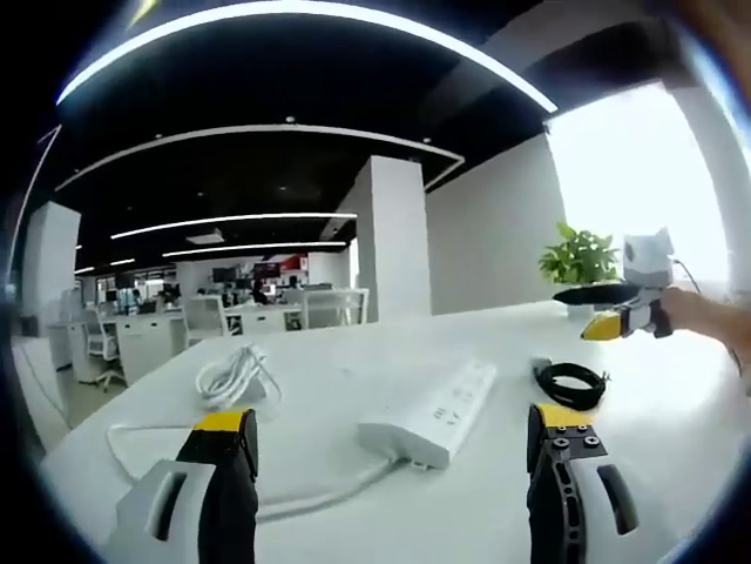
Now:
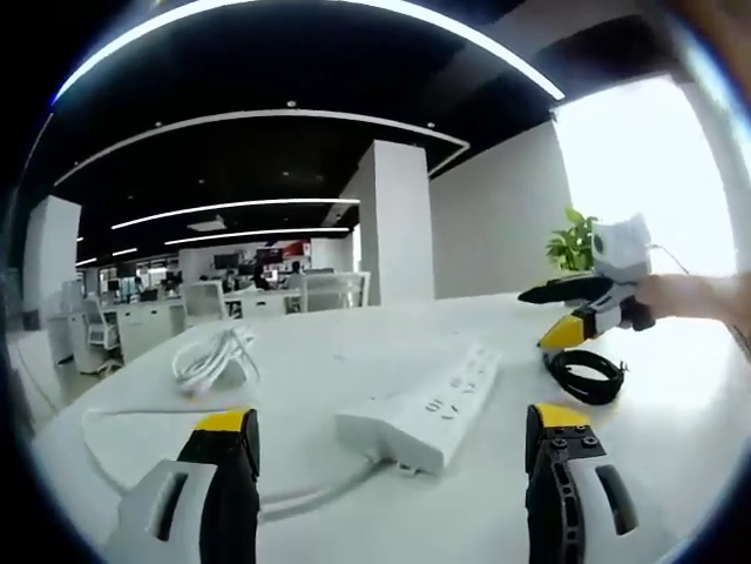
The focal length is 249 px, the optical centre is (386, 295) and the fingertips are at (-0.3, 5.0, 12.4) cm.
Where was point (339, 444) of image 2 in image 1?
[361, 448]
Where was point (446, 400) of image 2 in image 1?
[448, 408]
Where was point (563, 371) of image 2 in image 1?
[550, 383]
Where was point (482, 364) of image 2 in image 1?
[479, 377]
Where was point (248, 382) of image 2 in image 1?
[268, 398]
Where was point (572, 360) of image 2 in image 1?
[559, 372]
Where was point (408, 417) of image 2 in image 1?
[418, 422]
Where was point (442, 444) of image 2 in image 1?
[448, 445]
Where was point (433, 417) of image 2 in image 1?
[439, 423]
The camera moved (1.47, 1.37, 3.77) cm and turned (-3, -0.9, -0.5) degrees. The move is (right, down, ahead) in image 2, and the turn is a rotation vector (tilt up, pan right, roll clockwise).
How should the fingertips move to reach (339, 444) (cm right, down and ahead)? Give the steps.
Match in image 1: (361, 448)
Lens distortion: too large to triangulate
Depth by eye ≈ 16.5 cm
Right of the camera ≈ -3.7 cm
Down from the camera ≈ 11.5 cm
Offset = (right, down, depth) − fingertips = (-3.7, 11.5, 16.5) − (-0.3, 5.0, 12.4) = (-3.4, 6.5, 4.1) cm
Is that point where the fingertips would close? no
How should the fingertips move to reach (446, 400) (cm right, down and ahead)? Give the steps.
Match in image 1: (448, 408)
Lens distortion: small
Corrected for the turn = (448, 408) rotated by (3, 0.9, 0.5) degrees = (450, 394)
Disparity in y = 394 − 400 = -6 px, too small to triangulate
Depth by eye ≈ 18.1 cm
Right of the camera ≈ 4.7 cm
Down from the camera ≈ 8.3 cm
Offset = (right, down, depth) − fingertips = (4.7, 8.3, 18.1) − (-0.3, 5.0, 12.4) = (5.0, 3.3, 5.7) cm
Is that point where the fingertips would close? no
